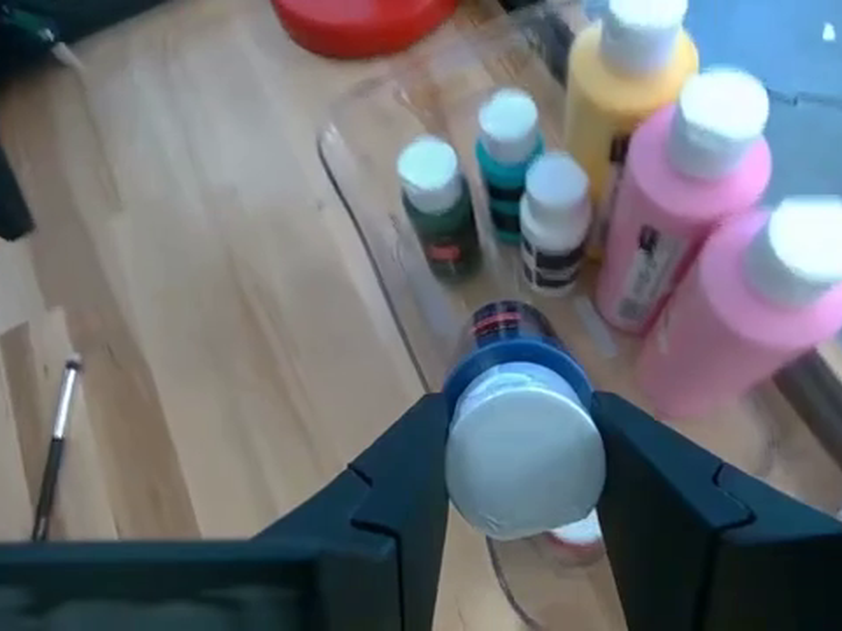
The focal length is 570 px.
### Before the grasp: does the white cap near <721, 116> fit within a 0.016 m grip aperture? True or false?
False

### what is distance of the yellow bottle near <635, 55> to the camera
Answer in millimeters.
It's roughly 199 mm from the lens.

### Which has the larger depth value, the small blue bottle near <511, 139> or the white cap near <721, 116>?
Looks like the small blue bottle.

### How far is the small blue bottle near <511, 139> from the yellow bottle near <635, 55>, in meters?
That's roughly 0.069 m.

